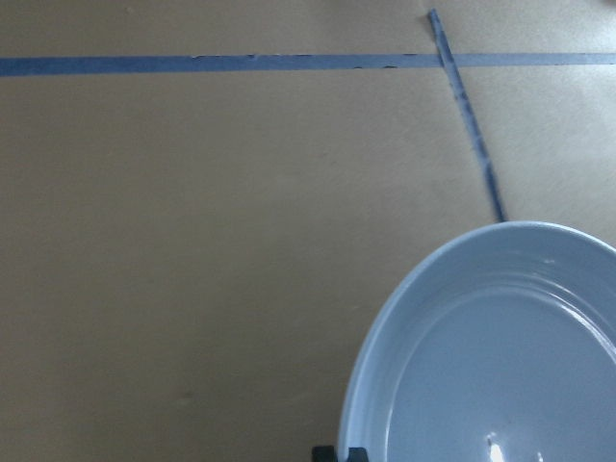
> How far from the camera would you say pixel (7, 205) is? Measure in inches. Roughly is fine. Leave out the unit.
7
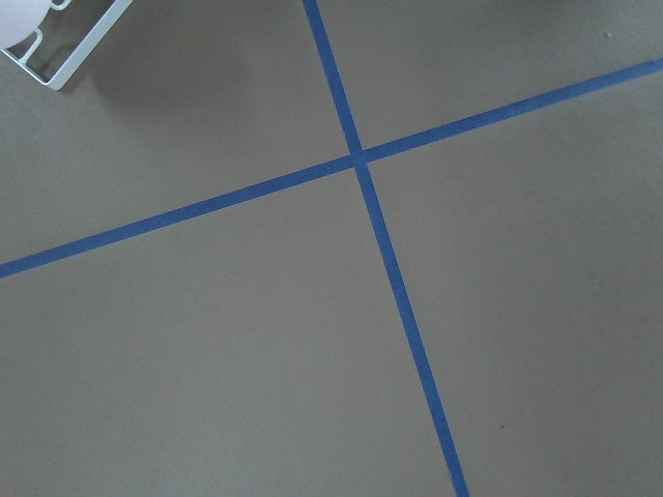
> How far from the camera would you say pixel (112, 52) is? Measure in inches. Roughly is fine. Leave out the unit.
14
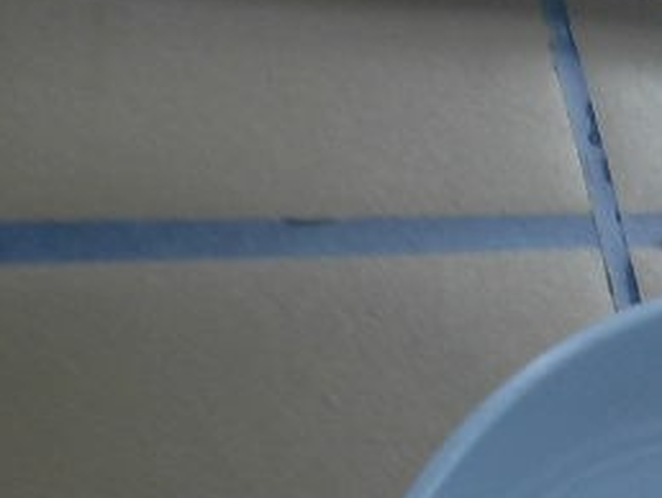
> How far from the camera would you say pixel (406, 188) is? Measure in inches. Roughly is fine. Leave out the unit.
12
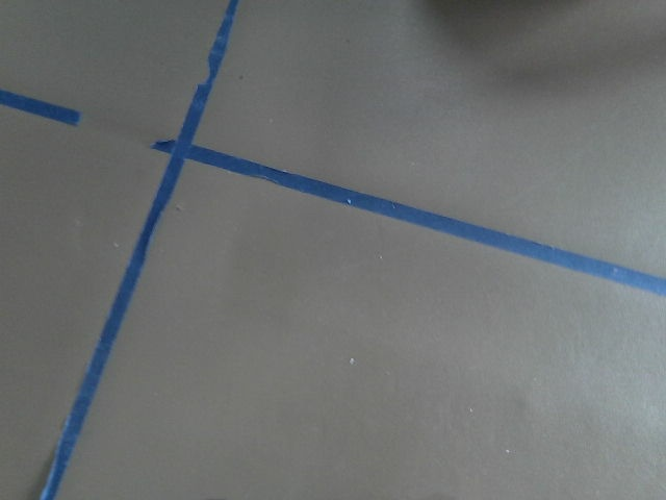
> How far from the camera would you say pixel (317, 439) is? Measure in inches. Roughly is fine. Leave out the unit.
11
